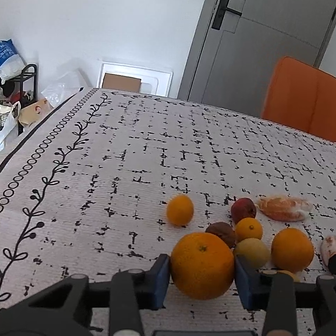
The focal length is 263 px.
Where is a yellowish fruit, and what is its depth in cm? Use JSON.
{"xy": [253, 252], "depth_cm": 18.4}
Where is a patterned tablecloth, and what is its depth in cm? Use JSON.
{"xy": [101, 182], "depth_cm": 22.0}
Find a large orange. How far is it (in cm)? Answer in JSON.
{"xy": [203, 265], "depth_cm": 12.1}
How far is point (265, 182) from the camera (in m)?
0.30
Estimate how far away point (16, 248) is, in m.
0.14
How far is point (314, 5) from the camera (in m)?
1.20
